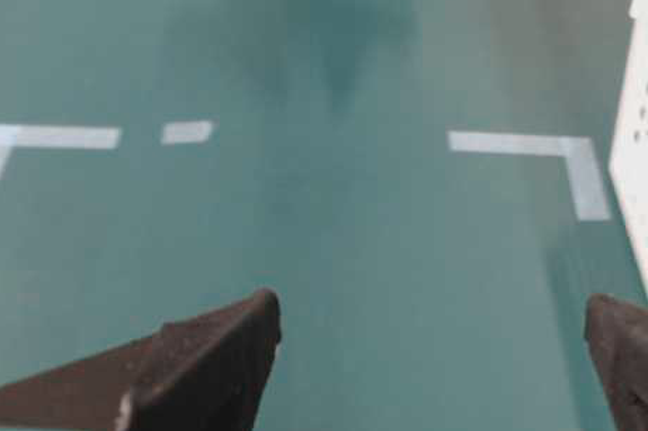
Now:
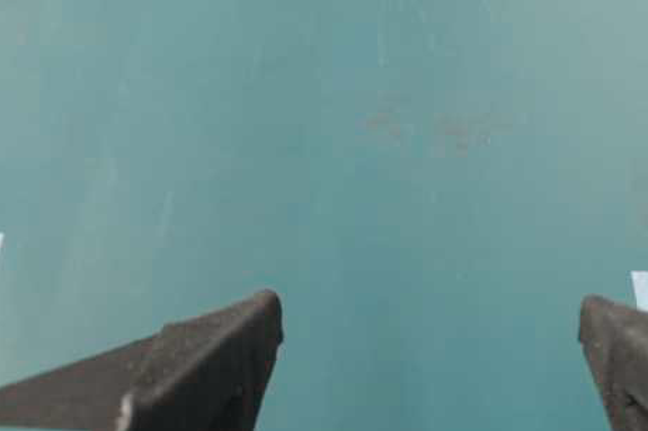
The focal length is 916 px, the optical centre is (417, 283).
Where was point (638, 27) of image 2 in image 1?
[537, 337]
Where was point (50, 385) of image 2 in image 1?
on the gripper
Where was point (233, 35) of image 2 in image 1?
hidden
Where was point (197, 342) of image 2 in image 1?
on the gripper
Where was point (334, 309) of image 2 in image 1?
out of view
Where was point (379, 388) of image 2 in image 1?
out of view
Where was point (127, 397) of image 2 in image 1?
on the gripper
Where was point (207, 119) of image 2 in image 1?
out of view
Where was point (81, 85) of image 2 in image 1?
out of view
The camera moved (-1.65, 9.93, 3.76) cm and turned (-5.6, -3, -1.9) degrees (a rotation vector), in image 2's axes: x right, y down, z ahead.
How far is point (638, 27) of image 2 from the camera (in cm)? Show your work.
In image 1: (537, 337)
Lens distortion: small
Without the rotation = (537, 337) rotated by (5.6, 3, 1.9) degrees = (586, 252)
Disparity in y = 252 - 27 = 225 px
Pixels from centre = 252 - 283 = -31 px
Depth = (focal length * move down - pixels from centre * move ahead) / disparity = (916 * 9.93 - (-31) * 3.76) / 225 = (9095.88 - (-116.56)) / 225 = 9212.44 / 225 = 40.9 cm
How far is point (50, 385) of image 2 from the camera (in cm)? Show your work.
In image 1: it moves with the camera, so can't triangulate
Depth by eye ≈ 10.2 cm
